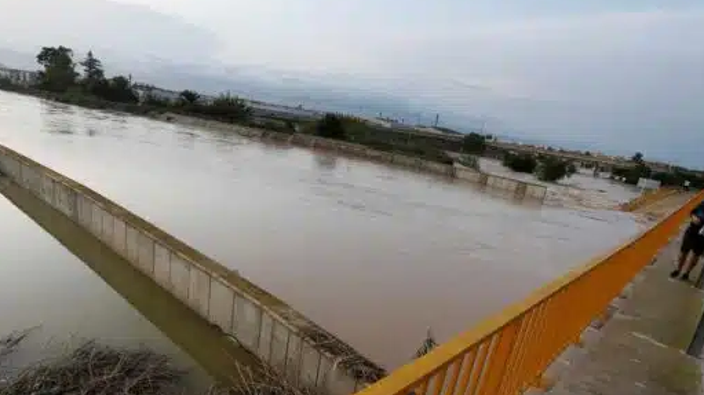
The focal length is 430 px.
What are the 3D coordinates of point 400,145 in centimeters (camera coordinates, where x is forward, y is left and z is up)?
(3849, -422, 470)

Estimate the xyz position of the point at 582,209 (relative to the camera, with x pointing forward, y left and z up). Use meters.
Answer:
(21.20, -10.92, -0.57)

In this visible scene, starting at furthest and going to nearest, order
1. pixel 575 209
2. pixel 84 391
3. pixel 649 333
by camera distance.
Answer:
pixel 575 209 → pixel 649 333 → pixel 84 391

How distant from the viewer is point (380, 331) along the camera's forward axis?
5907 millimetres

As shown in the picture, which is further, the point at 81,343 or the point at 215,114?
the point at 215,114

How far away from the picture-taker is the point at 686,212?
1330 cm

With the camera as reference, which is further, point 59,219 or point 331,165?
point 331,165

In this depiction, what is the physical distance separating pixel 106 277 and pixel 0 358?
2344mm

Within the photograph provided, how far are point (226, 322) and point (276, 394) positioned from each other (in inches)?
61.3

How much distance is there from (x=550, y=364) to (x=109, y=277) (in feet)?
20.1

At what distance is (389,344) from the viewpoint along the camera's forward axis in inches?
221

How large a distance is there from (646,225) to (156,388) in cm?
1999

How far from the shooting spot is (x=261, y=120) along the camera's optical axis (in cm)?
4414

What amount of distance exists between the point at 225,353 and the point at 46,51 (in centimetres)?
6516

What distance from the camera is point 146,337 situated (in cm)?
517

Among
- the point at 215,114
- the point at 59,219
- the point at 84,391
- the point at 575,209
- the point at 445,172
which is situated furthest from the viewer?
the point at 215,114

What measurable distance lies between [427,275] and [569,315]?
17.0 ft

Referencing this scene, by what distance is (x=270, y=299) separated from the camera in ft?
16.4

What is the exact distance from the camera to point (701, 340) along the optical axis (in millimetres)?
4667

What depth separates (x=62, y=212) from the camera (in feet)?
27.9

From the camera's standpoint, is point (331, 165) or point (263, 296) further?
point (331, 165)

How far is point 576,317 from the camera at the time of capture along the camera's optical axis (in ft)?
11.5

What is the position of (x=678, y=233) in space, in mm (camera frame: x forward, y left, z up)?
(12121, -8746, -949)
